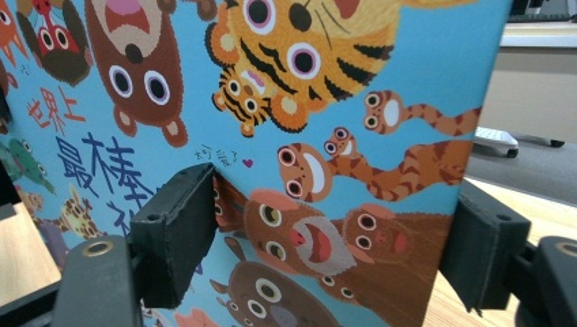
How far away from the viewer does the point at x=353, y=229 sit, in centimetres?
About 8.2 cm.
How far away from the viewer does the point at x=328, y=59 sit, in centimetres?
About 6.9 cm.
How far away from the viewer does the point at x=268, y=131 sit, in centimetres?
About 8.2 cm.
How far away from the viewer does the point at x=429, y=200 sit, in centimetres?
About 7.0 cm.
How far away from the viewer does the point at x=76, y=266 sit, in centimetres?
About 6.2 cm.
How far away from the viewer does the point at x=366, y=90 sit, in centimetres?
About 6.7 cm.
